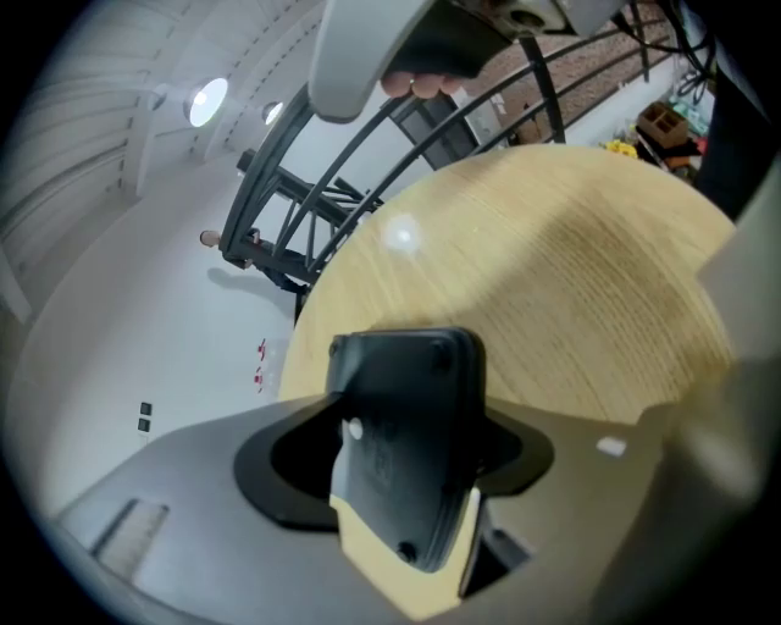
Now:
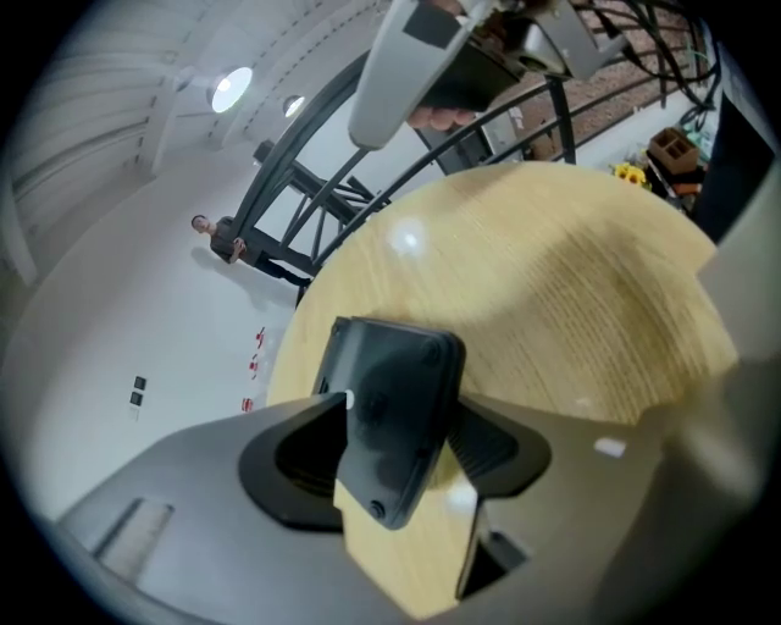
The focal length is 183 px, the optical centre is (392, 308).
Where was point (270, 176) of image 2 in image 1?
[255, 184]
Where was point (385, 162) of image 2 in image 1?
[370, 160]
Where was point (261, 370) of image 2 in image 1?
[267, 382]
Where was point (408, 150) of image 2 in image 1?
[393, 146]
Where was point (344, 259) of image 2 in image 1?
[343, 264]
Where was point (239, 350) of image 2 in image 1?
[243, 365]
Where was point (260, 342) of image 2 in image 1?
[262, 354]
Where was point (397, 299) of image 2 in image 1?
[412, 308]
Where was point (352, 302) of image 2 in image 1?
[358, 312]
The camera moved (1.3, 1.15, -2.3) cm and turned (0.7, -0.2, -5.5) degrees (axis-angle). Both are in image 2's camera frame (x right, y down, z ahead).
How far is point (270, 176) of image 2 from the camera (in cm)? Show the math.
Match in image 1: (255, 184)
Lens distortion: too large to triangulate
Estimated depth ≈ 46.4 cm
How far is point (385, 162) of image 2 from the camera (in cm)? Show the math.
Match in image 1: (370, 160)
Lens distortion: too large to triangulate
Estimated depth ≈ 388.5 cm
